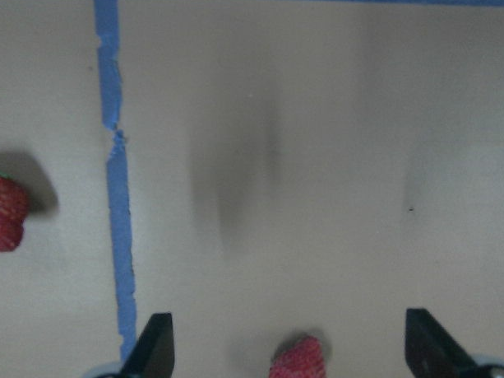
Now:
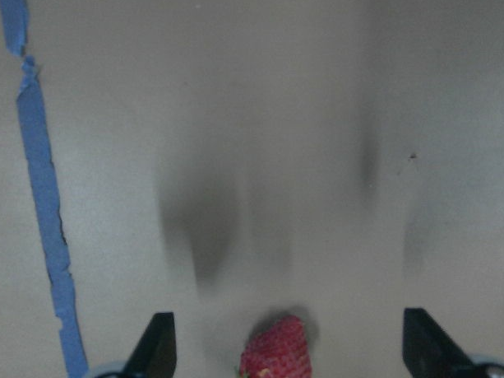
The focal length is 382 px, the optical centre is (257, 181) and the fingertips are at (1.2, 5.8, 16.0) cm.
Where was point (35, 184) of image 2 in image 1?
[114, 227]
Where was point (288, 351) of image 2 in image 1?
[310, 366]
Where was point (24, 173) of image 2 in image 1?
[106, 218]
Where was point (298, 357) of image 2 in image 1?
[318, 371]
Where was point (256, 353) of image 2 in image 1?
[284, 368]
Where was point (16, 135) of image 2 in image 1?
[103, 189]
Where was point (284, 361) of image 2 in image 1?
[307, 374]
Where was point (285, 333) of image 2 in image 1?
[306, 351]
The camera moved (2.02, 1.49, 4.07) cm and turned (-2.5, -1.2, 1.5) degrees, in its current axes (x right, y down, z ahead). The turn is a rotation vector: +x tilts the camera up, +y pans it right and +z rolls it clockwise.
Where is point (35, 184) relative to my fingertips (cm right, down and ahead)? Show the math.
Same point in image 1: (114, 227)
Lens distortion: small
Corrected for the turn = (114, 227) rotated by (2.5, 1.2, -1.5) degrees = (125, 213)
Shift in x = 125 - 35 = 90 px
Pixels from centre = 125 - 257 = -132 px
Depth = (focal length × move right - pixels from centre × move ahead) / shift = (382 × 2.02 - (-132) × 4.07) / 90 = (771.64 - (-537.24)) / 90 = 1308.88 / 90 = 14.5 cm
Right of the camera = (x - centre x) × depth / focal length = (35 - 257) × 14.5 / 382 = -8.4 cm
Down from the camera = (y - centre y) × depth / focal length = (184 - 181) × 14.5 / 382 = 0.1 cm
From the fingertips = (right, down, depth) - fingertips = (-8.4, 0.1, 14.5) - (1.2, 5.8, 16.0) = (-9.6, -5.7, -1.5) cm
Between the fingers? no
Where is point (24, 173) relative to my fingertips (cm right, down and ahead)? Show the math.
Same point in image 1: (106, 218)
Lens distortion: small
Corrected for the turn = (106, 218) rotated by (2.5, 1.2, -1.5) degrees = (116, 205)
Shift in x = 116 - 24 = 92 px
Pixels from centre = 116 - 257 = -141 px
Depth = (focal length × move right - pixels from centre × move ahead) / shift = (382 × 2.02 - (-141) × 4.07) / 92 = (771.64 - (-573.87)) / 92 = 1345.51 / 92 = 14.6 cm
Right of the camera = (x - centre x) × depth / focal length = (24 - 257) × 14.6 / 382 = -8.9 cm
Down from the camera = (y - centre y) × depth / focal length = (173 - 181) × 14.6 / 382 = -0.3 cm
From the fingertips = (right, down, depth) - fingertips = (-8.9, -0.3, 14.6) - (1.2, 5.8, 16.0) = (-10.1, -6.1, -1.4) cm
Between the fingers? no
